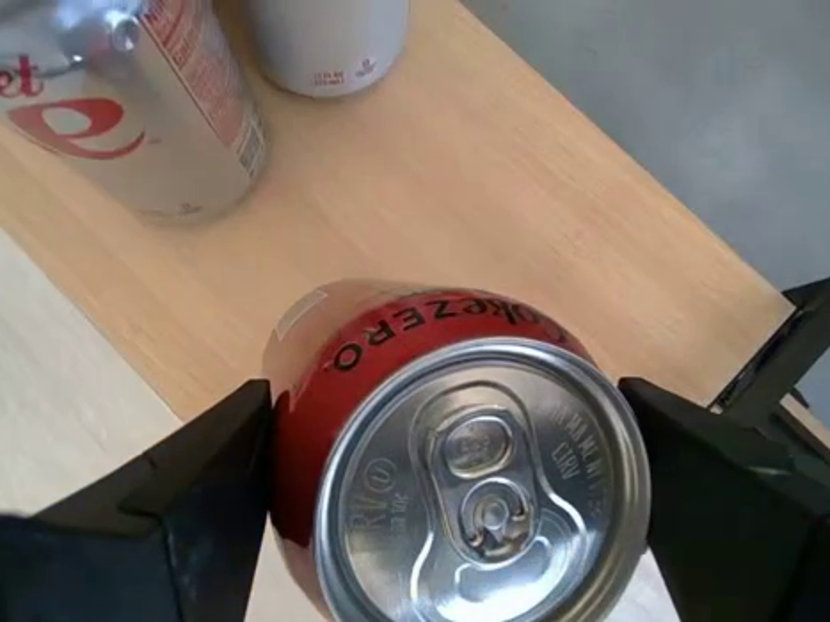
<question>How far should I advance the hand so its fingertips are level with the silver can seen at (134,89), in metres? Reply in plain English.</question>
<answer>Measured along the approach axis, the fingertips are short of the silver can seen at (134,89) by 0.047 m.</answer>
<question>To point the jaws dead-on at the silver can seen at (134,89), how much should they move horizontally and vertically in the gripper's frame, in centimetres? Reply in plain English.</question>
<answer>Aligning the claw with the silver can seen at (134,89) in gripper coordinates takes 7.1 cm to the left and 5.9 cm up.</answer>
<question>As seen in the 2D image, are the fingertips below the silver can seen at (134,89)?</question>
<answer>Yes.</answer>
